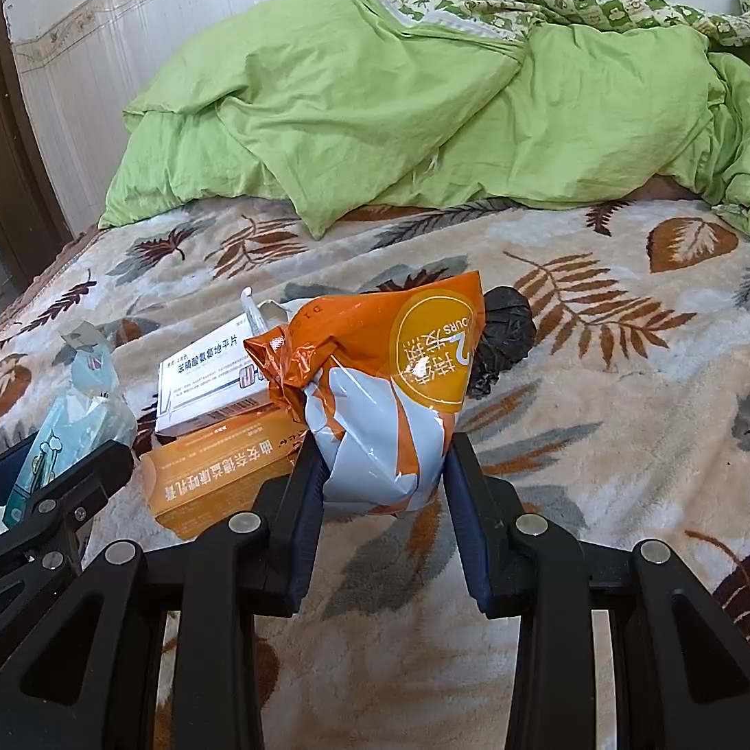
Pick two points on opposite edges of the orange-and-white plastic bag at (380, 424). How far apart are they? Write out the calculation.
Actual size ≈ 5.9 cm
Edges: (359, 295), (395, 512)
Size in pixels = √((395 - 359)² + (512 - 295)²) = 220 px
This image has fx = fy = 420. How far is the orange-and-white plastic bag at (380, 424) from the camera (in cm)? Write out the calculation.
Depth = focal length · actual size / size in pixels = 420 · 5.9 / 220 = 11.3 cm
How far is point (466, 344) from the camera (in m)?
0.116
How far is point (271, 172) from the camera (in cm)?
45.8
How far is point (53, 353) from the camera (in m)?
0.336
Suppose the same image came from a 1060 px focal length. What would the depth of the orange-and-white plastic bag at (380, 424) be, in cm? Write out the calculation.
Depth = focal length · actual size / size in pixels = 1060 · 5.9 / 220 = 28.4 cm
